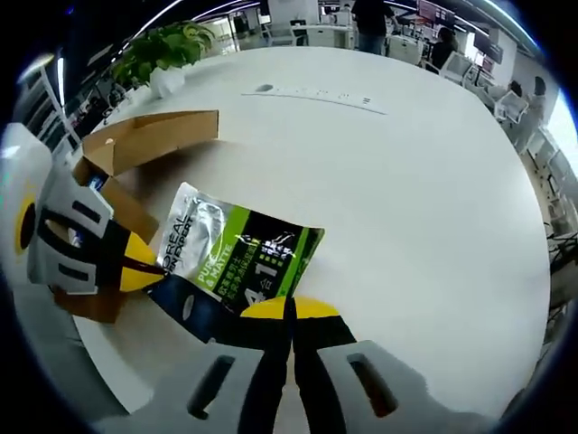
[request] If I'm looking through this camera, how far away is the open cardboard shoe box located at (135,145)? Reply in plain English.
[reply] Looking through the camera, the open cardboard shoe box located at (135,145) is about 12.2 cm away.
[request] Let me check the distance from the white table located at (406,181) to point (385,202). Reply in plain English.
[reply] The direct distance between the white table located at (406,181) and point (385,202) works out to 4.6 cm.
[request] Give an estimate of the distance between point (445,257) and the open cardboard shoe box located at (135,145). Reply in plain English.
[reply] Taking depth into account, point (445,257) and the open cardboard shoe box located at (135,145) are 30.6 cm apart.
